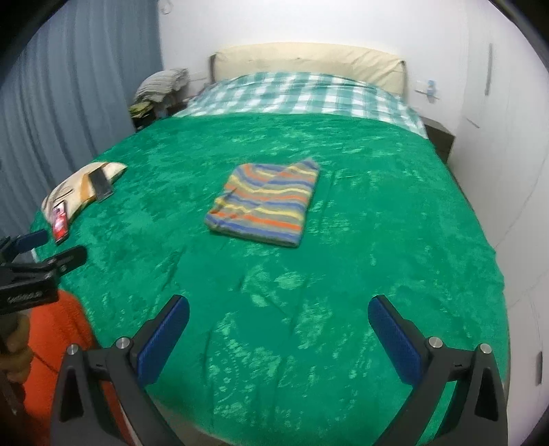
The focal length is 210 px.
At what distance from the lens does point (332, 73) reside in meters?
1.191

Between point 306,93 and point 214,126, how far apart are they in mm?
689

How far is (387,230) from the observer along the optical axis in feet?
1.281

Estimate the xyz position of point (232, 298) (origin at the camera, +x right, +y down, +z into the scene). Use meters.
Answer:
(-0.069, 0.099, 0.311)

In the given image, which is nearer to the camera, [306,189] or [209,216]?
[209,216]

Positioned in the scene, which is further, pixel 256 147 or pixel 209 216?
pixel 256 147

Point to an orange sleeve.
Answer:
(55, 360)

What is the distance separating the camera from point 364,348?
0.248 m

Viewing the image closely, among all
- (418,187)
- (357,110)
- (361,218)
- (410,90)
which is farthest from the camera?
(410,90)

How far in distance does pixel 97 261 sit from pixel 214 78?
1.918 meters

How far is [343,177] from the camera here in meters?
0.513

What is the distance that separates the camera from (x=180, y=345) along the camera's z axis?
256mm

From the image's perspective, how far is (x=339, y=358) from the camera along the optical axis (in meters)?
0.243

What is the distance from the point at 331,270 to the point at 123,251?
434 mm

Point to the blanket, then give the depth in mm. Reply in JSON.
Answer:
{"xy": [378, 241], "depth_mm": 375}

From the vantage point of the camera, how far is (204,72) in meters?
1.608

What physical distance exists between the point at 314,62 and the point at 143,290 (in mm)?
1708

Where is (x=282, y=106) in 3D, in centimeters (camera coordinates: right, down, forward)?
(3.1, -76.9, 110.4)

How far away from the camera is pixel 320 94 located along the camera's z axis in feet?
3.685
